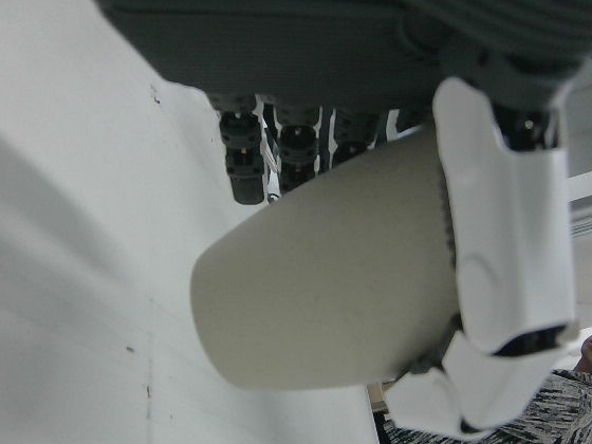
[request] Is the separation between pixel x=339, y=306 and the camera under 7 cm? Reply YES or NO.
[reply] NO
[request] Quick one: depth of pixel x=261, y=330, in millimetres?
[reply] 132 mm
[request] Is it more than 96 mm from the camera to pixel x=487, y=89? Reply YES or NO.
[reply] NO
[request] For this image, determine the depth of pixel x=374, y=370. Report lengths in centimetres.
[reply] 12.0 cm
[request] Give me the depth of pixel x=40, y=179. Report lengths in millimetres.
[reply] 254 mm
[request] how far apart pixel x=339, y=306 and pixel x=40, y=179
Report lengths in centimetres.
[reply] 20.1 cm
